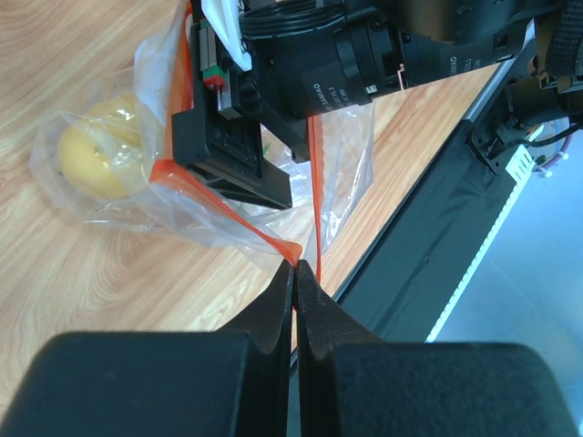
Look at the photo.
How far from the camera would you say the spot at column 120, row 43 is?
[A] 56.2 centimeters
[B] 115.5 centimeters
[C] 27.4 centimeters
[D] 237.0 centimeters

C

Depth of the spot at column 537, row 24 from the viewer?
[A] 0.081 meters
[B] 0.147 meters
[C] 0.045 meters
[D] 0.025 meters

B

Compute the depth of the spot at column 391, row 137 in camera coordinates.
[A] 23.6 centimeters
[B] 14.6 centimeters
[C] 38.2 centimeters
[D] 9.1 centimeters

C

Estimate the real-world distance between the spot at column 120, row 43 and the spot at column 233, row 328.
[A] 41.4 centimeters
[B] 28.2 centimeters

B

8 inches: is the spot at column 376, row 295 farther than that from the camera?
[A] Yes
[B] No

A

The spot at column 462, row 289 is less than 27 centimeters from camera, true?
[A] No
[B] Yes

A

